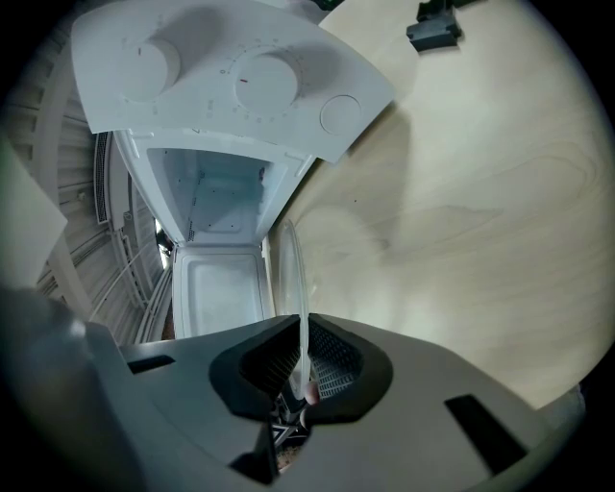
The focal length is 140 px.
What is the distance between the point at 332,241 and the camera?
17.8 cm

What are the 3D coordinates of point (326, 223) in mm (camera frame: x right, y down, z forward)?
(27, -26, 189)

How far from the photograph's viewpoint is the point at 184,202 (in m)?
0.296

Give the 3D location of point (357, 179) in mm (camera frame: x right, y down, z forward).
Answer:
(55, -67, 141)

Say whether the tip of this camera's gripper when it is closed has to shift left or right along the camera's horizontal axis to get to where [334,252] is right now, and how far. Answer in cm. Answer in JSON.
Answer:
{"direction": "right", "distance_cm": 4.3}

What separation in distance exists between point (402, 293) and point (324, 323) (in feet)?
0.230

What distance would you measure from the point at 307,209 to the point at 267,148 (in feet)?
0.363

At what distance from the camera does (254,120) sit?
0.285 feet

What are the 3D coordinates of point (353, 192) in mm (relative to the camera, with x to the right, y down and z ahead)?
(51, -54, 148)

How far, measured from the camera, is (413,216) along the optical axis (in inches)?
3.79

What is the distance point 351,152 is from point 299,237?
0.157 meters

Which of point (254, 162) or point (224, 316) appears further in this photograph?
point (254, 162)

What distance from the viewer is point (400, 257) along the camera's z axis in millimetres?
107

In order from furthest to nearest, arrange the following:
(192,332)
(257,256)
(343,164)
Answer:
1. (257,256)
2. (192,332)
3. (343,164)

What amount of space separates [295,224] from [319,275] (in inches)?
4.42

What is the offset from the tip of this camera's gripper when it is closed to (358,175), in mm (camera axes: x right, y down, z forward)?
(63, -124, 34)

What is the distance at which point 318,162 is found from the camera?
0.200 m

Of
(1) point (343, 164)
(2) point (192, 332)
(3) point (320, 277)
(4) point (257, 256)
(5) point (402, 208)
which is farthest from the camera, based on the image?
(4) point (257, 256)

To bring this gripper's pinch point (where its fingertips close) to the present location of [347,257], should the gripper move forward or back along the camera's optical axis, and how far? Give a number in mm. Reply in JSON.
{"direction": "forward", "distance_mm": 52}

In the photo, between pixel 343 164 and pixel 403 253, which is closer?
pixel 403 253

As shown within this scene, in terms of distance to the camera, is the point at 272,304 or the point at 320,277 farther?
the point at 272,304

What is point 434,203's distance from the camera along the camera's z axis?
82 mm

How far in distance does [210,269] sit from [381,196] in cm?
39.6

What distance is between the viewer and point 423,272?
90 mm

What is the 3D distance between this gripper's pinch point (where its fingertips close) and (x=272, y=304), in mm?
296

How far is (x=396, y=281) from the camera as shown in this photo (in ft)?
0.357

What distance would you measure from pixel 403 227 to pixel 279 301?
0.327m
